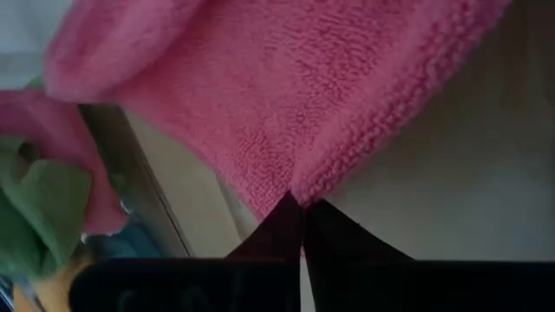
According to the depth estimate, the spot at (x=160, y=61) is 12.0cm from the camera.
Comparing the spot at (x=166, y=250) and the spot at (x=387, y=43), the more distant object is the spot at (x=166, y=250).
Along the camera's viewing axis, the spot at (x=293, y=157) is 11.1cm out.
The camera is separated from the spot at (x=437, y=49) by 7.4cm.
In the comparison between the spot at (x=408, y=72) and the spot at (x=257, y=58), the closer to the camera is the spot at (x=408, y=72).
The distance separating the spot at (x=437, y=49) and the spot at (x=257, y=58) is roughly 6.1cm.
